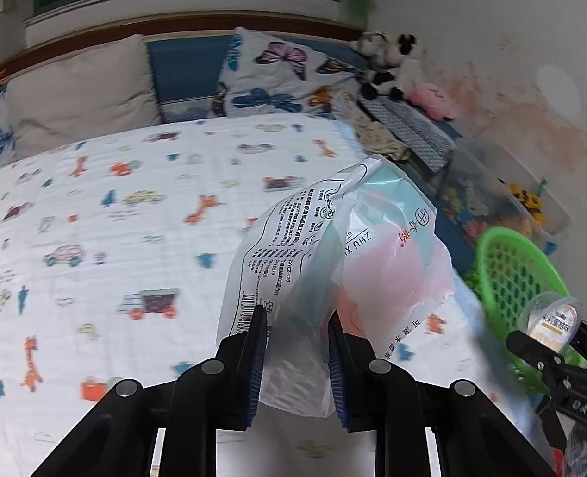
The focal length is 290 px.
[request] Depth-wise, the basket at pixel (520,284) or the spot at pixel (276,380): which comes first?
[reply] The spot at pixel (276,380).
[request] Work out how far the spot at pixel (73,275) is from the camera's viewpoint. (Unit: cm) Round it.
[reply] 21 cm.
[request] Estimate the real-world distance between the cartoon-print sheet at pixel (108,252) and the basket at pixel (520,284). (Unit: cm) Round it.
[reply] 61 cm.
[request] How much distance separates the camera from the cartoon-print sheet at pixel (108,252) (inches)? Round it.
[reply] 9 in.
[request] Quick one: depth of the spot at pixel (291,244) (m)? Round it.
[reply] 0.13 m.
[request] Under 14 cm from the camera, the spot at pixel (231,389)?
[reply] Yep.
